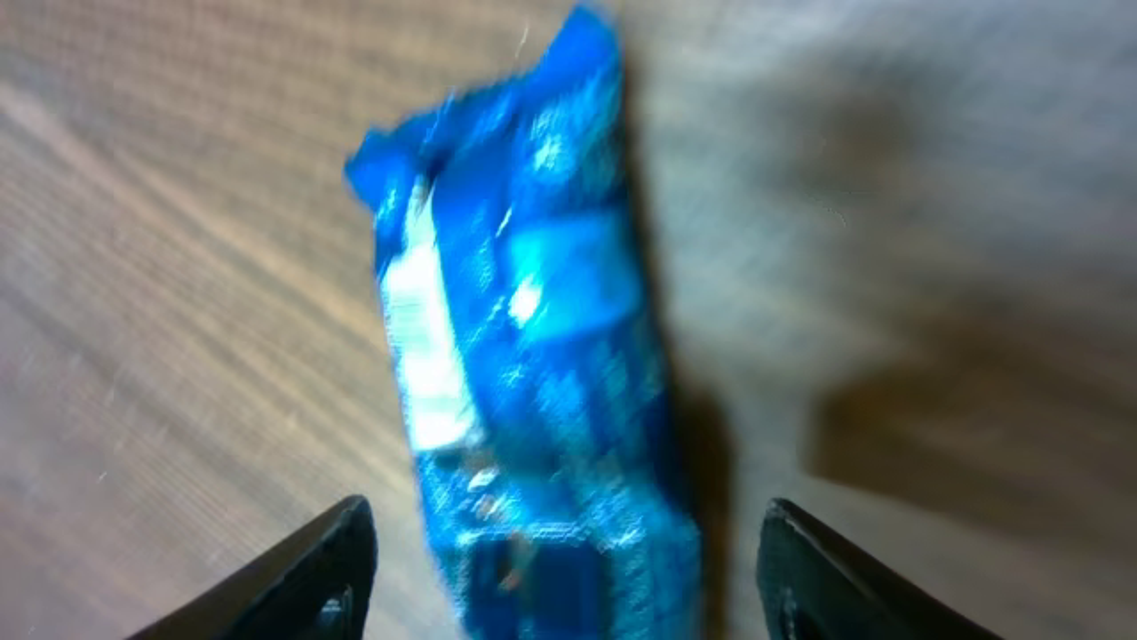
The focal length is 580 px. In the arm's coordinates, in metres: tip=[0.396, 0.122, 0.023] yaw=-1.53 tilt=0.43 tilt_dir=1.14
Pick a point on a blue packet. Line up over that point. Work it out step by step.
Blue packet: pixel (491, 180)
Going straight down, the gripper lands at: (570, 518)
Error right in the image ≈ -0.014 m
Error up in the image ≈ 0.056 m
Image right, in the arm's axes = (cos(yaw), sin(yaw)) = (cos(-1.53), sin(-1.53)) = (0.041, -0.999)
Image up, in the arm's axes = (-sin(yaw), cos(yaw)) = (0.999, 0.041)
Move = error right × image right + error up × image up = -0.014 × (0.041, -0.999) + 0.056 × (0.999, 0.041) = (0.055, 0.016) m
Goal = tip + move = (0.396, 0.122) + (0.055, 0.016) = (0.451, 0.138) m
Length of the move = √(0.055² + 0.016²) = 0.057 m
Already lined up (within 0.02 m)? 0.057 ≥ 0.02, so no
